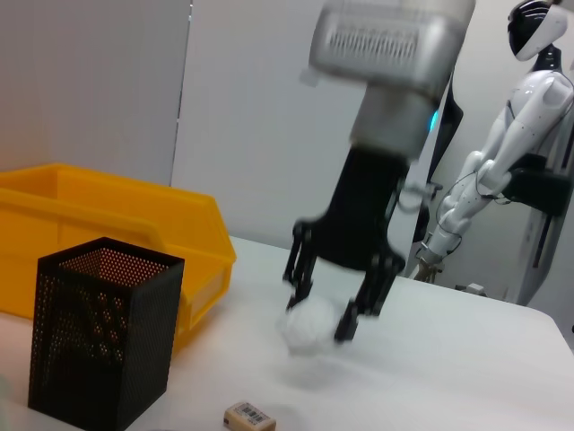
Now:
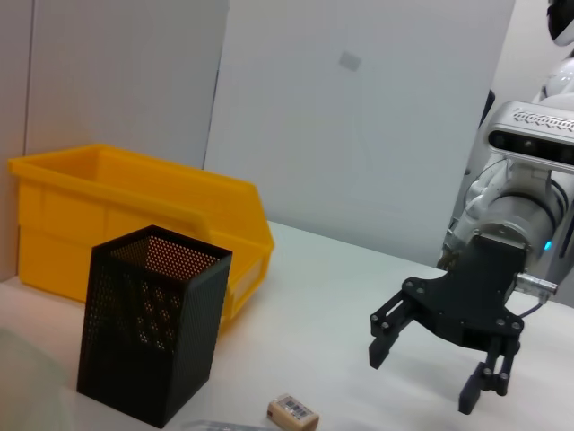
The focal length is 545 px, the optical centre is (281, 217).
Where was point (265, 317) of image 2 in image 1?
[227, 329]
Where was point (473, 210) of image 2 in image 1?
[446, 224]
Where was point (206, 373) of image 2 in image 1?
[163, 384]
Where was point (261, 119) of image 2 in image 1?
[225, 137]
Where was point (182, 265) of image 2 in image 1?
[135, 275]
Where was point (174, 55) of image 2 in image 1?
[134, 75]
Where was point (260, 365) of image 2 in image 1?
[220, 375]
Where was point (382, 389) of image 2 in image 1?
[342, 393]
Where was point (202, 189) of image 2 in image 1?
[161, 204]
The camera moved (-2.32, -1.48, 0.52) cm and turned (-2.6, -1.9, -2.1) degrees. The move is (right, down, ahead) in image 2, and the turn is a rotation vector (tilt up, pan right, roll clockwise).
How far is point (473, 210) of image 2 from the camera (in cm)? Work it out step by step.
In image 1: (446, 224)
Lens distortion: small
Corrected for the turn = (446, 224) rotated by (2.6, 1.9, 2.1) degrees = (466, 206)
Parallax in x = 466 − 473 = -7 px, too small to triangulate
Estimated depth ≈ 197.3 cm
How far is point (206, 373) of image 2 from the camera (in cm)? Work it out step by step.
In image 1: (163, 384)
Lens distortion: small
Corrected for the turn = (163, 384) rotated by (2.6, 1.9, 2.1) degrees = (178, 352)
Parallax in x = 178 − 206 = -28 px
Pixels from centre = 178 − 281 = -103 px
Depth = (focal length × move right − pixels from centre × move ahead) ÷ parallax = (545 × (-2.32) − (-103) × 0.52) ÷ (-28) = (-1264.4 − (-53.56)) ÷ (-28) = -1210.84 ÷ (-28) = 43.2 cm
